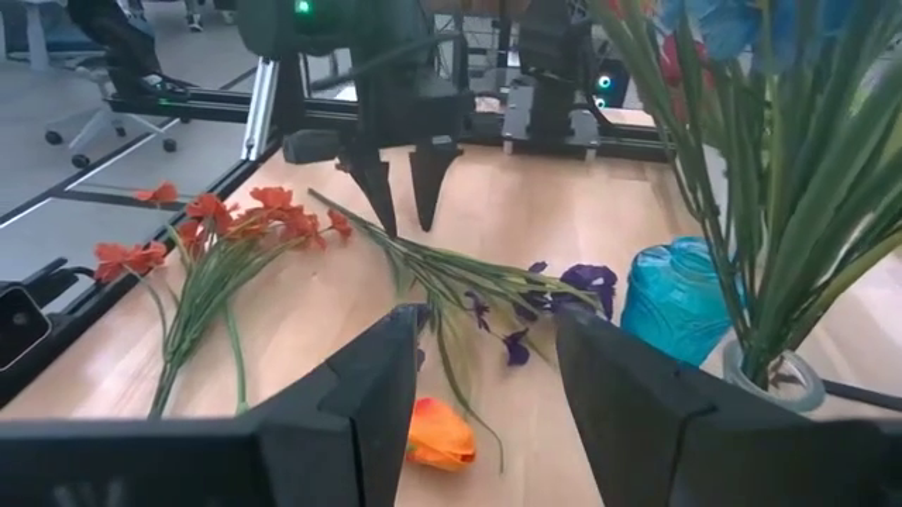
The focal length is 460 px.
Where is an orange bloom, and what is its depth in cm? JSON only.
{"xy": [440, 437], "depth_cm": 24.3}
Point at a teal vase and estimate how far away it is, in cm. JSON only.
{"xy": [674, 316], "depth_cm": 27.2}
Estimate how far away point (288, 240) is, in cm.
41.8
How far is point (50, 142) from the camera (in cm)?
230.1
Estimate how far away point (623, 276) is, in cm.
40.4
